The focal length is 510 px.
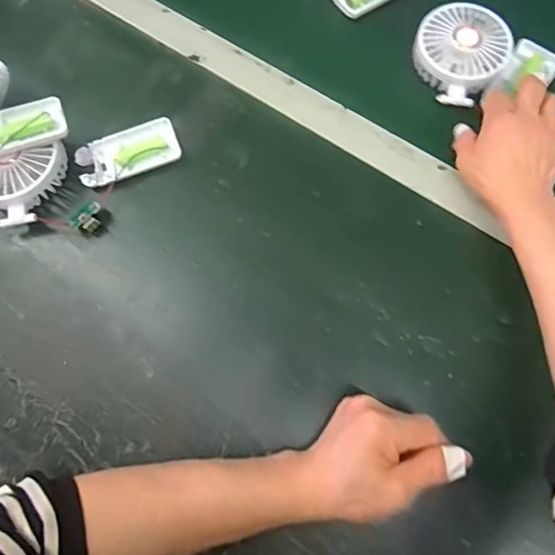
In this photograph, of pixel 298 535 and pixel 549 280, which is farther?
pixel 298 535

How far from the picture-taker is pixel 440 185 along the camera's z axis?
1.521ft

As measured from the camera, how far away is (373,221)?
0.457 meters

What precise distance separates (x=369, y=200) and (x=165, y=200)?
18.9cm

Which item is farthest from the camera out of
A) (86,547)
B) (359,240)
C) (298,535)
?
(359,240)

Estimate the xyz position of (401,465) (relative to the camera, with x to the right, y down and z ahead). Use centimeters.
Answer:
(7.9, 11.6, 35.6)

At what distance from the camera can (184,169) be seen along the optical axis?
1.533 ft

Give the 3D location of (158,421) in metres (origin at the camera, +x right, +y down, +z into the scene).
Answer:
(-0.096, 0.109, 0.423)

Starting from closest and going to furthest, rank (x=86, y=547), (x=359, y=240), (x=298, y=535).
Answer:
1. (x=86, y=547)
2. (x=298, y=535)
3. (x=359, y=240)

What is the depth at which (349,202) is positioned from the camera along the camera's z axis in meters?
0.462

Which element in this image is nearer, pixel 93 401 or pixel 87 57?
pixel 93 401

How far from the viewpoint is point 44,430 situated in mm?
422

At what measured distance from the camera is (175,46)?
494 millimetres

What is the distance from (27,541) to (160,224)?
247 millimetres

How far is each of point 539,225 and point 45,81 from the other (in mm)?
485

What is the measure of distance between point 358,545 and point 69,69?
19.90 inches

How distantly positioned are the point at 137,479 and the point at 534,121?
416 mm

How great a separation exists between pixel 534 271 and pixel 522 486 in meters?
0.162

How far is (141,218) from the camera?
46.1 cm

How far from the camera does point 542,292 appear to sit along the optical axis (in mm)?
369

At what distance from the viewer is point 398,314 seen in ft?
1.451

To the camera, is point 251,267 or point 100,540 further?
point 251,267

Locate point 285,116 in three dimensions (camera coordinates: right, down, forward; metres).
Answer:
(0.007, -0.161, 0.477)
